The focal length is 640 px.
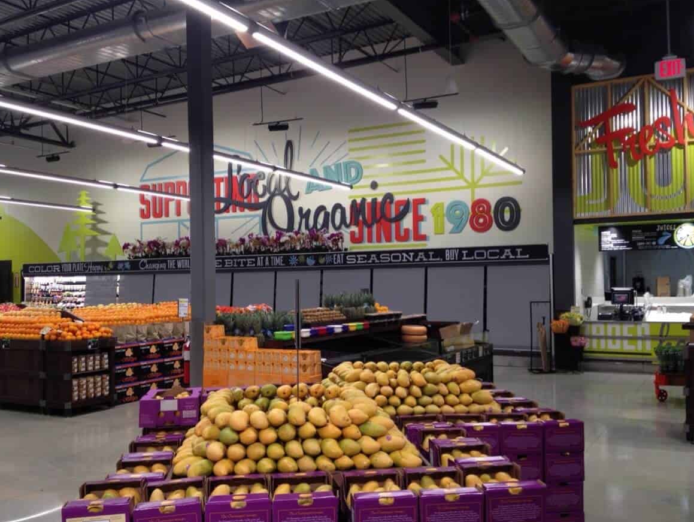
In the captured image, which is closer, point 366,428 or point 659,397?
point 366,428

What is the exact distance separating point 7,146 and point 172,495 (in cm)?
2268

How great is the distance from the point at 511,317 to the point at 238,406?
970 centimetres

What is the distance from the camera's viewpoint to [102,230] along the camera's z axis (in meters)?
19.5

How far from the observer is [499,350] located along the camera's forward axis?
12.5m

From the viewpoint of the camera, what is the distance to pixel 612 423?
23.9 ft

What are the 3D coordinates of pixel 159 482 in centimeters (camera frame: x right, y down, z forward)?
(-85, 101, 288)

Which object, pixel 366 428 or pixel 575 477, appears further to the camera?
pixel 575 477

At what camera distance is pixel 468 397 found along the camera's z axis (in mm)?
4449

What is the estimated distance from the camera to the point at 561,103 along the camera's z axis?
1195cm

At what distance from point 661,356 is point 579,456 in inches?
181

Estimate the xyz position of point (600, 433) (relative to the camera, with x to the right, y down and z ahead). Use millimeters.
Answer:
(2724, 1850, 6801)

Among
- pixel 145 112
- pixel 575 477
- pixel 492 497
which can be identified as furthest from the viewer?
pixel 145 112

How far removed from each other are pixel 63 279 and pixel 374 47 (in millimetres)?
11209

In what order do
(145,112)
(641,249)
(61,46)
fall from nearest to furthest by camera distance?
(61,46) < (641,249) < (145,112)

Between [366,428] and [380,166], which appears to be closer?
[366,428]

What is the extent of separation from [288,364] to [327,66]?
10.0 feet

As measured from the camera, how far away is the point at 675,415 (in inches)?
300

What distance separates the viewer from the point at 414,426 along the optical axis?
3.87 metres

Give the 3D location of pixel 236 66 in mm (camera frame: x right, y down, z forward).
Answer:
(-2841, -5003, 16425)

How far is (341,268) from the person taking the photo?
46.0 feet

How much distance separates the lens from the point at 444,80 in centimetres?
1423

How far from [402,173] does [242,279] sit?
179 inches
